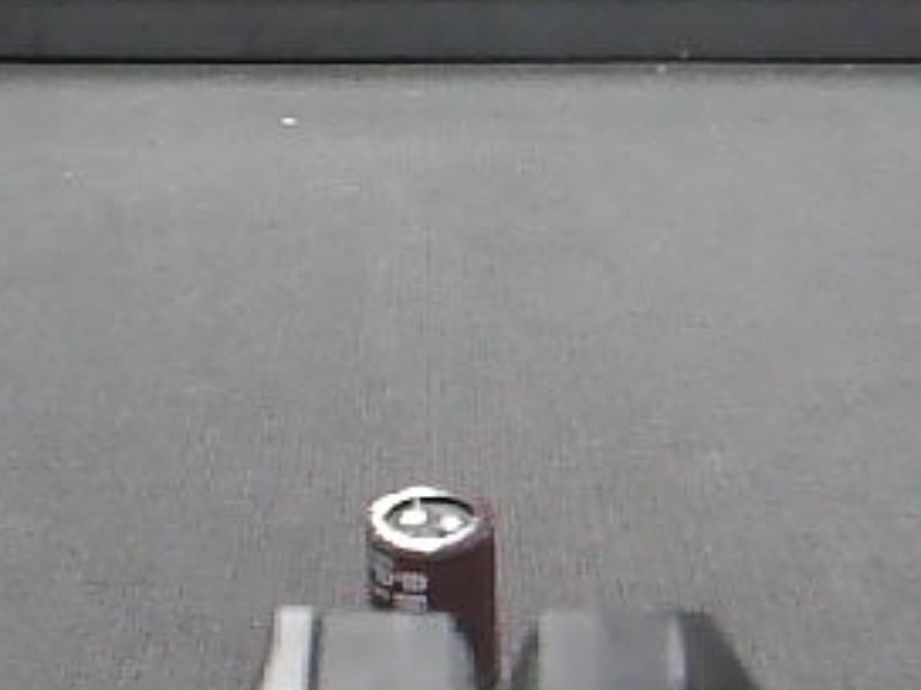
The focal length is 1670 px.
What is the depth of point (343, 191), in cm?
71.5
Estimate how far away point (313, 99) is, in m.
0.843
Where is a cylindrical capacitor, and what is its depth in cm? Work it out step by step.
Pixel: (435, 556)
Endpoints: (367, 586), (496, 586)
Size in the image = 496 - 367 = 129 px
True size ≈ 3.0 cm
Distance from the camera = focal length * true size / size in the image = 1670 * 3.0 / 129 = 38.8 cm
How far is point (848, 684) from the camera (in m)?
0.390
